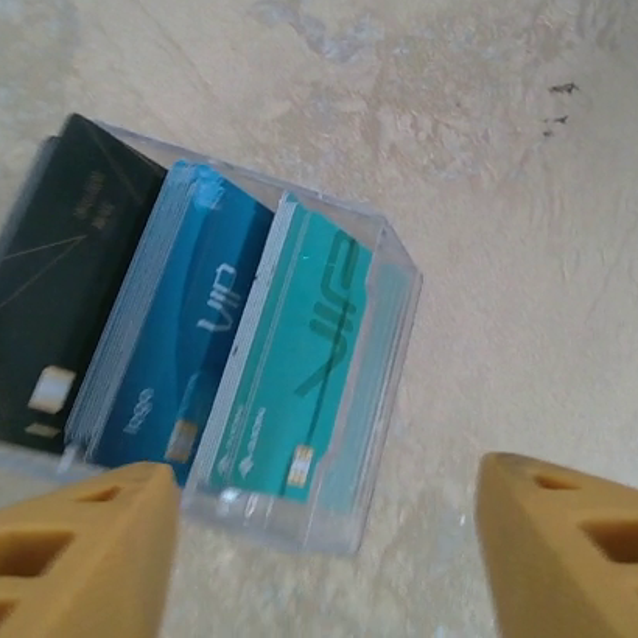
**Question:** Sideways, where's the blue VIP card at <161, 408> compared to the fingertips (cm)?
**Answer:** Left by 4.4 cm

**Question:** How far must the end effector move forward until its tips are level with the blue VIP card at <161, 408> (cm)?
**Answer:** About 6.4 cm

